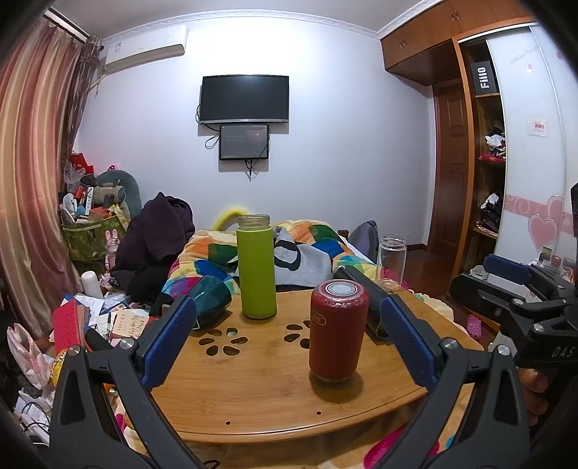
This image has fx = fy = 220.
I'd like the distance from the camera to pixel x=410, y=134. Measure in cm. 201.5 cm
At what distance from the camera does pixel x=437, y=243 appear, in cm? 221.1 cm
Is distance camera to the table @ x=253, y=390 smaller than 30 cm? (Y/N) Y
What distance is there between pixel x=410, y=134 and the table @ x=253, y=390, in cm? 259.7 cm
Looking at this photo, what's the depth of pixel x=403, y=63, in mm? 1507 mm
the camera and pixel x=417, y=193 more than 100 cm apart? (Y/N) Y
